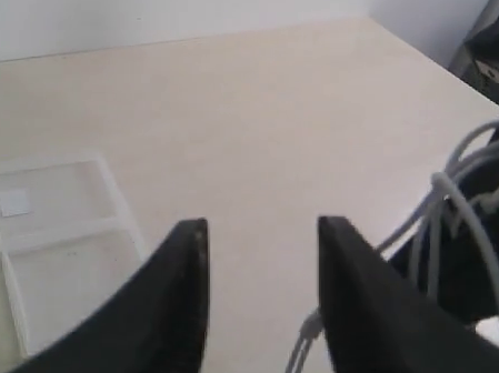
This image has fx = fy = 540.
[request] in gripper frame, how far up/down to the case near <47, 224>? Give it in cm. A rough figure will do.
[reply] Down 19 cm.
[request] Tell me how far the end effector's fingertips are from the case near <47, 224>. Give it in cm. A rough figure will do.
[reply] ~42 cm.
